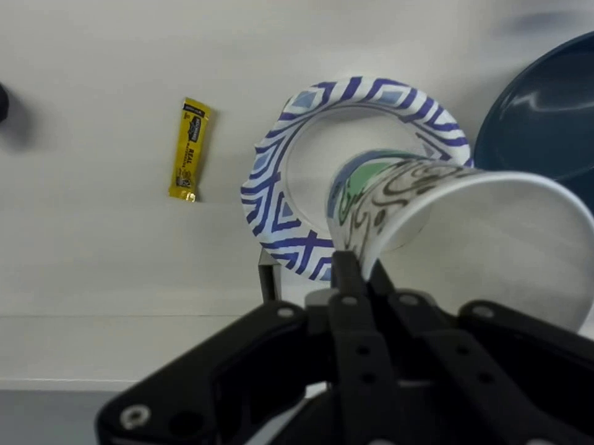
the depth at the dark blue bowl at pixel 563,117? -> About 41.1 centimeters.
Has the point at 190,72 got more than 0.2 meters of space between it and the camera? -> Yes.
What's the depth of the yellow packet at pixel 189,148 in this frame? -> About 44.2 centimeters.
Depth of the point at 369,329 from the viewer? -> About 11.1 centimeters.
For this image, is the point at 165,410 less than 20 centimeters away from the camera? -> Yes.
